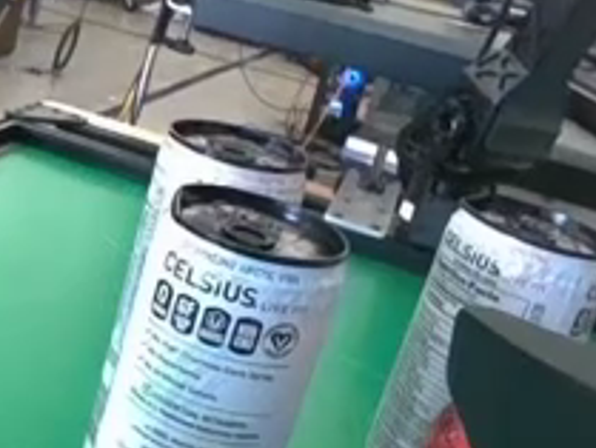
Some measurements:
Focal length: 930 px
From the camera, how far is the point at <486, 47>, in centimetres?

71.7 centimetres.

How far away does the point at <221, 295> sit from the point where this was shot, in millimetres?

248 millimetres.

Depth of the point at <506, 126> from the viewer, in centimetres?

69.4 centimetres.

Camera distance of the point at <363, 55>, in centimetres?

97.3 centimetres.

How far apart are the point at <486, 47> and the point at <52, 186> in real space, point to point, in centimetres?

33.3 centimetres.

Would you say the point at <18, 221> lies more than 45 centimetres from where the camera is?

Yes.

